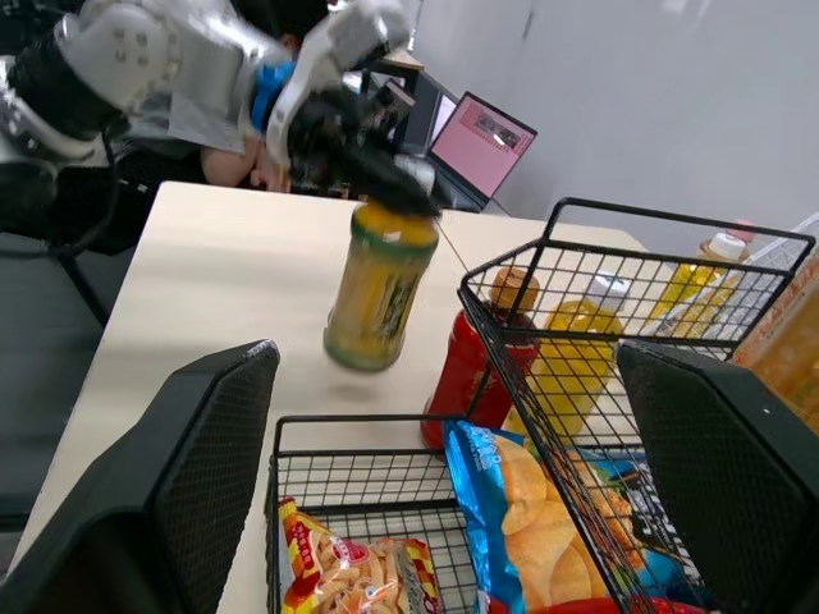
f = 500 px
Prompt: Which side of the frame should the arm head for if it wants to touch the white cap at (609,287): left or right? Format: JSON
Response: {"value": "right"}

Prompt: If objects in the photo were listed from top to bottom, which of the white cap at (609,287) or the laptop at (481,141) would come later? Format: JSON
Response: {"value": "the white cap"}

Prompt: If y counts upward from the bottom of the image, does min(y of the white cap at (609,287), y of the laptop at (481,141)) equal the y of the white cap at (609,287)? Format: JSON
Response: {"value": "yes"}

